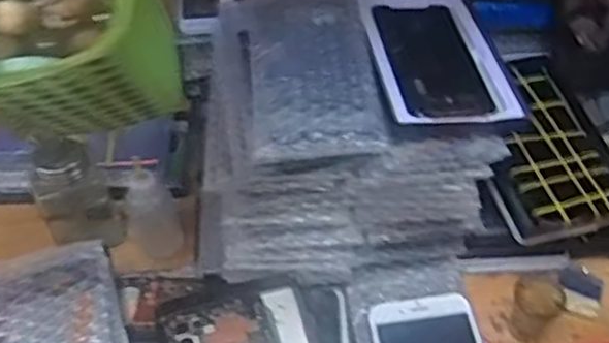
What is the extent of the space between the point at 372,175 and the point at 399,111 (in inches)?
1.86

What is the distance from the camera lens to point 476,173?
514mm

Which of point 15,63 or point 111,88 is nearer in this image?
point 15,63

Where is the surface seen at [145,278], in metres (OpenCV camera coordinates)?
(-0.121, 0.081, 0.570)

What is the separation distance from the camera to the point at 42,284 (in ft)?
1.75

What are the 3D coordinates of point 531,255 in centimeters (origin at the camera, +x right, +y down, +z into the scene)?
(18.2, 6.8, 59.3)

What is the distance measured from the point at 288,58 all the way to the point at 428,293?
0.20 m

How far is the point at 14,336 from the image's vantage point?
0.51 m

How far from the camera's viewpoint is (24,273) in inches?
21.49

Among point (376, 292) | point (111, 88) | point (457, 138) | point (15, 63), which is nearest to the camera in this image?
point (15, 63)

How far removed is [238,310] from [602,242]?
30.1cm

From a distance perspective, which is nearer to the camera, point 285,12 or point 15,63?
point 15,63

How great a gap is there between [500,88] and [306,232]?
175mm

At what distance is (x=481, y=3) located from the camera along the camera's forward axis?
0.65 metres

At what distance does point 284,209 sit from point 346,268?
0.219ft

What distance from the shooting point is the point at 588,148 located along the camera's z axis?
58.3cm

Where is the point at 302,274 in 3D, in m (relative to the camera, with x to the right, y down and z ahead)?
(-0.001, 0.077, 0.562)

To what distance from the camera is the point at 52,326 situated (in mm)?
513

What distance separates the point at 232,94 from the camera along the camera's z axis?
0.56m

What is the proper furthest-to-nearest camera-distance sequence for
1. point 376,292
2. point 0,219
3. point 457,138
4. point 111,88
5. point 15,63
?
point 0,219 → point 376,292 → point 457,138 → point 111,88 → point 15,63

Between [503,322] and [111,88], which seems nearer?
[111,88]

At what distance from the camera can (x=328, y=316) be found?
1.831ft

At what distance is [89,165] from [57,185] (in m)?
0.03
